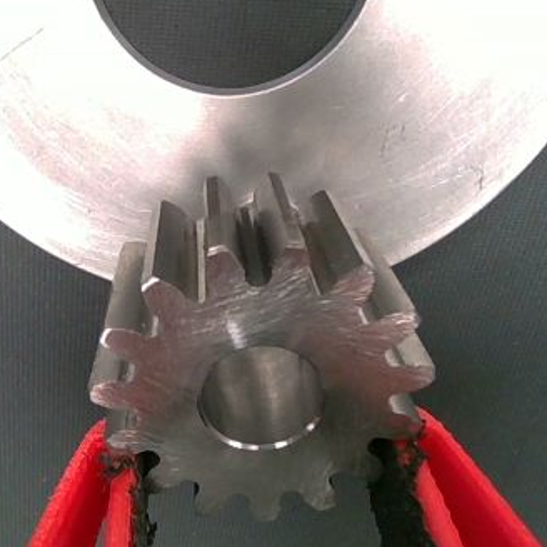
Vertical direction of the round silver plate at (479, 37) from the small straight-toothed gear in the frame: up
Horizontal move in the image needed to bring the round silver plate at (479, 37) to the small straight-toothed gear: left.
